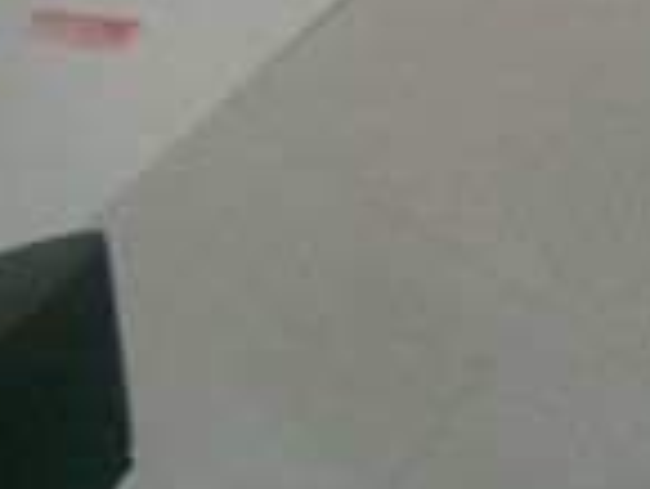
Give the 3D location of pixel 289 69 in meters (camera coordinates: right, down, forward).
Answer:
(-0.008, -0.044, 0.248)

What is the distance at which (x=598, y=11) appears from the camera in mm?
233

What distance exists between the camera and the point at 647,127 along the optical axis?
212 millimetres

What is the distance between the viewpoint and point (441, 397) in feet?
0.630

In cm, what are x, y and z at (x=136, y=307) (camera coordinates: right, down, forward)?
(-3.9, 1.3, 22.2)

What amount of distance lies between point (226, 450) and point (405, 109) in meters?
0.088

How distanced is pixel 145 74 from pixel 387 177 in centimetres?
7.5

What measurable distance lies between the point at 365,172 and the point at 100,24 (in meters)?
0.093

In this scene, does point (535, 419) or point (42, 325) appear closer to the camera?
point (42, 325)

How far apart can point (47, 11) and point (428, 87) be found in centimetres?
11.2

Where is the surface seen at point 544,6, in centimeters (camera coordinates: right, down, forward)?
(5.5, -6.0, 23.8)

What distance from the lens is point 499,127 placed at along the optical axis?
0.730ft

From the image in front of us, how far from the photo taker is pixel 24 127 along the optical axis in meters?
0.259

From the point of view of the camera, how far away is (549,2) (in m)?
0.239

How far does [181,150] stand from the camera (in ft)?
0.795

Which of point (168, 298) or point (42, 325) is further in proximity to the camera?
point (168, 298)

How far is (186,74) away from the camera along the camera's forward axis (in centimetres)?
25.6

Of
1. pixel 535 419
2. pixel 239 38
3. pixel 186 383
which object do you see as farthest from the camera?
pixel 239 38

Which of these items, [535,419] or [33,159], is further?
[33,159]

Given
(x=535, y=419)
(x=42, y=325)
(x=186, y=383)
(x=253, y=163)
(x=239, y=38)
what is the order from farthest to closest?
(x=239, y=38) > (x=253, y=163) > (x=186, y=383) > (x=535, y=419) > (x=42, y=325)

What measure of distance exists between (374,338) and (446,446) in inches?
1.10

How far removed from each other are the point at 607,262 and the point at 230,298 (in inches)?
3.17

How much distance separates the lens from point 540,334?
19.3 cm
